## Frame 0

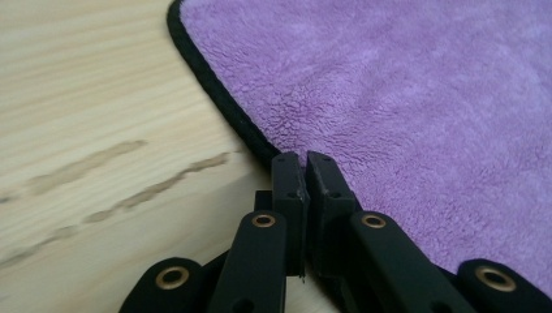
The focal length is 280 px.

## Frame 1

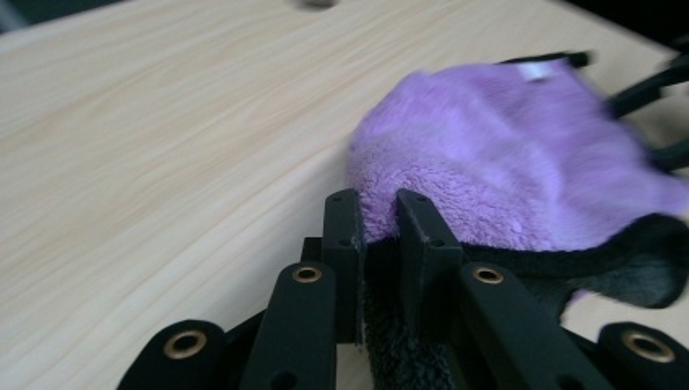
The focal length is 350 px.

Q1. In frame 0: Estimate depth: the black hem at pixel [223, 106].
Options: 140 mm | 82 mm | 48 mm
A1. 140 mm

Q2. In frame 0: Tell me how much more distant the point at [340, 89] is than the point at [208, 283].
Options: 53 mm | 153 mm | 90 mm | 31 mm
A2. 90 mm

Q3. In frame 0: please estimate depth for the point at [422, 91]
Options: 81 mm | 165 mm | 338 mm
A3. 165 mm

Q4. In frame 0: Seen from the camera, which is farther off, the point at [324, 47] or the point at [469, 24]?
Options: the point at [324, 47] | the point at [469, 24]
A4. the point at [469, 24]

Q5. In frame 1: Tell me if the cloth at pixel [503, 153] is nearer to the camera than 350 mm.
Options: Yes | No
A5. Yes

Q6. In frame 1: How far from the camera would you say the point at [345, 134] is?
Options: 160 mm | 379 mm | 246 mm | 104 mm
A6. 246 mm

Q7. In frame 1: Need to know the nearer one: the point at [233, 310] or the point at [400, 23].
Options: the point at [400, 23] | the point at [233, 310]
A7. the point at [233, 310]

